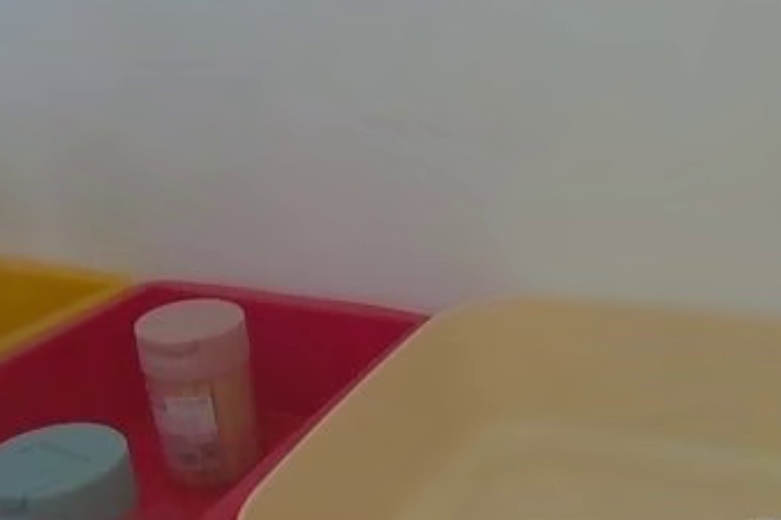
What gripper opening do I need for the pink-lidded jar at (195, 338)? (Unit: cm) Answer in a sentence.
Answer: The breadth of the pink-lidded jar at (195, 338) is about 4.4 cm.
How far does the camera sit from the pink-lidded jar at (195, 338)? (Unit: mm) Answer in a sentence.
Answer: The pink-lidded jar at (195, 338) appears at a camera distance of 404 mm.
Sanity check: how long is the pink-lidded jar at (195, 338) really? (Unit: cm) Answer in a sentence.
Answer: Lengthwise, the pink-lidded jar at (195, 338) comes in at around 8.9 cm.
